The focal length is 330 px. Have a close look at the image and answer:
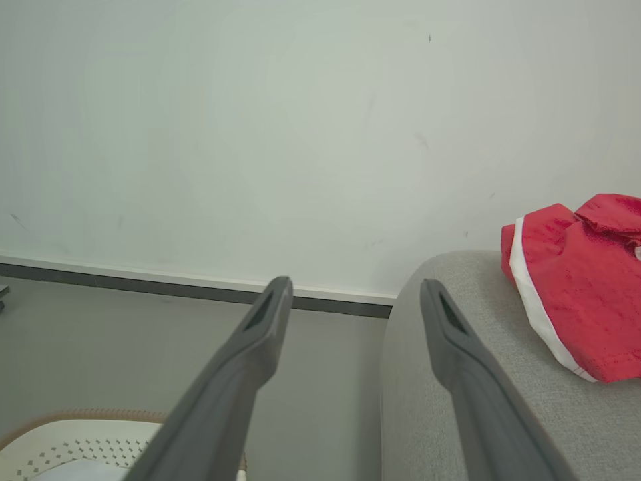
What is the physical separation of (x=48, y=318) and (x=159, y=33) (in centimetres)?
64.9

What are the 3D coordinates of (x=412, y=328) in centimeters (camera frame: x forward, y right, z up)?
(36.8, 10.8, -10.3)

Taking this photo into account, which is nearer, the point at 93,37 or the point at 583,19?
the point at 583,19

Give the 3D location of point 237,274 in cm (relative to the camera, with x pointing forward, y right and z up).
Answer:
(79.9, -19.7, -8.1)

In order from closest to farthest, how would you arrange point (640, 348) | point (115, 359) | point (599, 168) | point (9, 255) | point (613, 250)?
point (640, 348), point (613, 250), point (599, 168), point (115, 359), point (9, 255)

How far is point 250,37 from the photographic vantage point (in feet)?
1.869

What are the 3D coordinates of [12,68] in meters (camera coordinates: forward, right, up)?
(0.651, -0.563, 0.315)

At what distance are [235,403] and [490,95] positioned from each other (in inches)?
24.82

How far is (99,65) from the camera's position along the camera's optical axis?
24.65 inches

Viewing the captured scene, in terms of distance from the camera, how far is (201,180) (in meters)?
0.699

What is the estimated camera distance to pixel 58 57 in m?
0.630

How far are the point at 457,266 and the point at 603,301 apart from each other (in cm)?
18.3

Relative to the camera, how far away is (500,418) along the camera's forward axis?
5.7 centimetres

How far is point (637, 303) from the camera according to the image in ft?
0.702

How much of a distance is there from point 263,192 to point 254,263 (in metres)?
0.179

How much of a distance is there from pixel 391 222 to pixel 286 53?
35.4cm

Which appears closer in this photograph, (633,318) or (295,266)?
(633,318)

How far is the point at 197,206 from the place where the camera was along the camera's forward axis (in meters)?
0.728

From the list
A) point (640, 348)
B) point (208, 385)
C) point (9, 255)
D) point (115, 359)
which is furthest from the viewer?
point (9, 255)

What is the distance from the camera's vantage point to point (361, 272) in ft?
2.456

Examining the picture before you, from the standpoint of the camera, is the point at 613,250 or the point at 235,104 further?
the point at 235,104

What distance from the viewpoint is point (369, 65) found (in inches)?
21.94

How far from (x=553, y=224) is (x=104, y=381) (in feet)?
2.532
